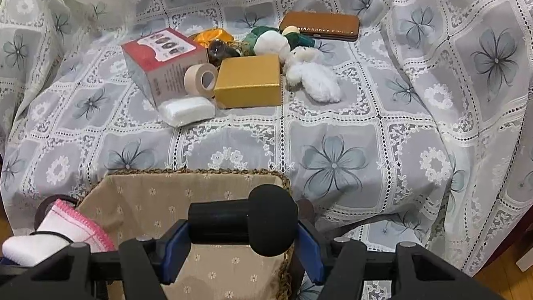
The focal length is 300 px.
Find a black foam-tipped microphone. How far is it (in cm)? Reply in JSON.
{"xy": [262, 221], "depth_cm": 13.3}
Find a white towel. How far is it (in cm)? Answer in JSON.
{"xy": [28, 250], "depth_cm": 17.7}
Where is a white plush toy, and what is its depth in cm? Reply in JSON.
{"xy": [302, 67], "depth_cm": 40.9}
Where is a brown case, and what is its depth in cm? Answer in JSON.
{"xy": [311, 23], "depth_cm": 54.2}
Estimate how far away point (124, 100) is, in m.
0.460
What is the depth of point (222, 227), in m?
0.138
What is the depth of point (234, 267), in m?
0.335
